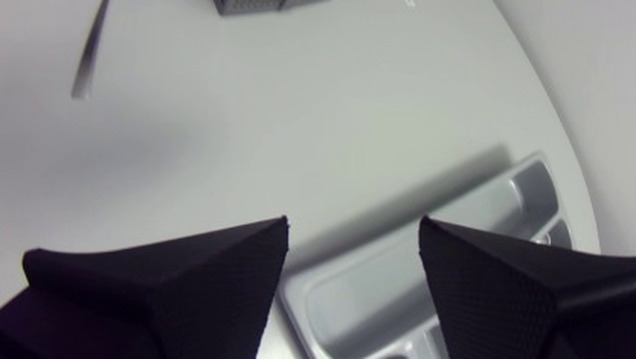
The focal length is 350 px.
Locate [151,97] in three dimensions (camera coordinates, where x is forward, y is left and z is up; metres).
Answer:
(0.261, 0.140, 0.064)

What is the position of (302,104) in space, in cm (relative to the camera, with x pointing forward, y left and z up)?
(31.8, 1.5, 6.9)

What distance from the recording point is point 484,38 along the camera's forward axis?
0.49 m

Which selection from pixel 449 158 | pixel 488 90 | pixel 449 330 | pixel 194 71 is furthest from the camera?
pixel 488 90

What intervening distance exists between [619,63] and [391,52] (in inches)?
16.98

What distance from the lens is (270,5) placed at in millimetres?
318

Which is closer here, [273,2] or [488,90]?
[273,2]

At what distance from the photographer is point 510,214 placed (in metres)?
0.40

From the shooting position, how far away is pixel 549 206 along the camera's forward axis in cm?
37.2

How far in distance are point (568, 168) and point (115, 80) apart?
0.67 m

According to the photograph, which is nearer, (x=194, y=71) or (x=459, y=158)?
(x=194, y=71)

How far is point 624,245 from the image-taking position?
1.652 feet

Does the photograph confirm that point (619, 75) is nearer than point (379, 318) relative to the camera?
No

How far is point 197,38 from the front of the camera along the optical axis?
11.38 inches

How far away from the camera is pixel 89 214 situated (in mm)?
220

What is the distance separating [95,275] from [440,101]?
409mm

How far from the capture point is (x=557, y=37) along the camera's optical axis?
0.49 m

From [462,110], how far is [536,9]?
0.33 meters

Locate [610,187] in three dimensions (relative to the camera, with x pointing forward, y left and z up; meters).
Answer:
(0.500, -0.564, -0.036)

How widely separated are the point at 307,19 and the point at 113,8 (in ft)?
0.68

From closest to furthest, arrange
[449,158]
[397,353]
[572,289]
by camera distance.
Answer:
1. [572,289]
2. [397,353]
3. [449,158]

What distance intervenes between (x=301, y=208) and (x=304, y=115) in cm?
8.7

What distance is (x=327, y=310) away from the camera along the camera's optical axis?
27.7 cm
